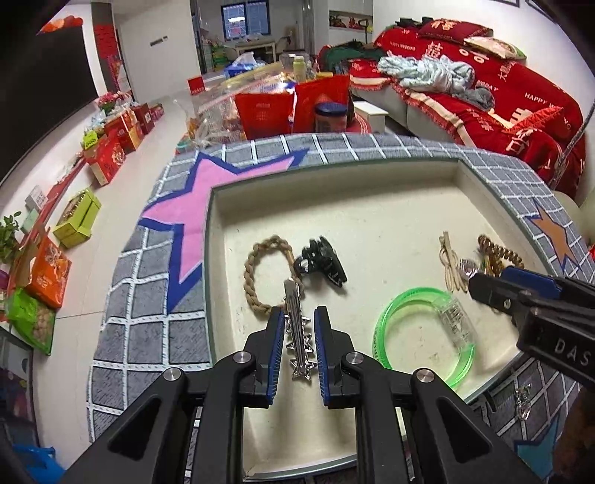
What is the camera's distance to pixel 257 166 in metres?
0.27

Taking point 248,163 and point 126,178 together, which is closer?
point 248,163

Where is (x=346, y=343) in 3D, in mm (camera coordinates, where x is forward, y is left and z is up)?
(87, -19, -36)

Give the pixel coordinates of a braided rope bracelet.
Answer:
(257, 276)

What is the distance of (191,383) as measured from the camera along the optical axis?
63mm

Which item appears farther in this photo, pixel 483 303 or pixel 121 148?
pixel 121 148

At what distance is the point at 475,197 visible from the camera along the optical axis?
0.21m

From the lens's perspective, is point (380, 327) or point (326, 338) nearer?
point (326, 338)

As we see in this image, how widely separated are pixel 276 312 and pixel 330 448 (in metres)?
0.09

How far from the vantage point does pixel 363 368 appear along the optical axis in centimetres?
7.0

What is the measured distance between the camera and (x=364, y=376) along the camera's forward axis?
0.217 ft

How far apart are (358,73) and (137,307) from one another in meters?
2.17

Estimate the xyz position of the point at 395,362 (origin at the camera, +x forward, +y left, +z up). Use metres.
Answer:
(0.126, -0.060, -0.068)

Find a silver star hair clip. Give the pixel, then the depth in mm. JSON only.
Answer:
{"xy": [296, 328], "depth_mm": 132}

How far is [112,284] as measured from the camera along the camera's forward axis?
170 millimetres

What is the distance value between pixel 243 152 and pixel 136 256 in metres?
0.19

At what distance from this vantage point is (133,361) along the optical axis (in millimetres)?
128

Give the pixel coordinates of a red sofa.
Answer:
(502, 96)

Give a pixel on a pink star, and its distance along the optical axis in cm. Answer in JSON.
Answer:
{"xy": [201, 197], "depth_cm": 23.3}

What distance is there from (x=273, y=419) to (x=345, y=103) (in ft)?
2.53

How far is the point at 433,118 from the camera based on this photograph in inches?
36.89

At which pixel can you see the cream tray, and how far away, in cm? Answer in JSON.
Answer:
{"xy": [335, 208], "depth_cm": 20.8}
